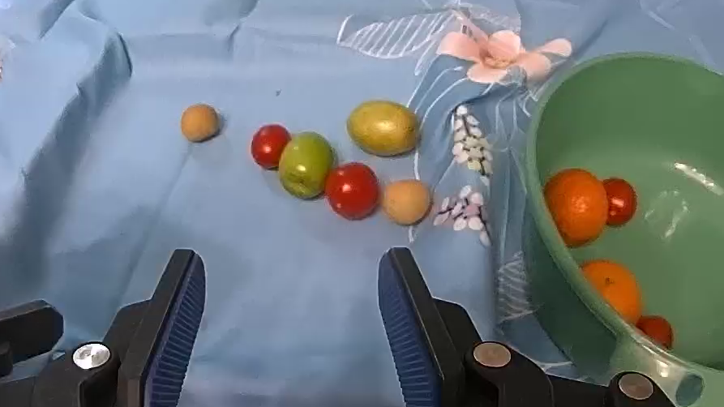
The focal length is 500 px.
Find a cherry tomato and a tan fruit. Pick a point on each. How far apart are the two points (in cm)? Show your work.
Cherry tomato: pixel (352, 190), depth ≈ 27.3 cm
Tan fruit: pixel (406, 201), depth ≈ 26.6 cm
Offset in the image plane ≈ 3.0 cm
Depth offset = 27.3 - 26.6 = 0.7 cm
Total distance = √(offset in the image plane² + depth offset²) = √(3.0² + 0.7²) = 3.1 cm
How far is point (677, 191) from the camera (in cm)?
24.9
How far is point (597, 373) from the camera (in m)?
0.17
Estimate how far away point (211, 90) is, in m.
0.38
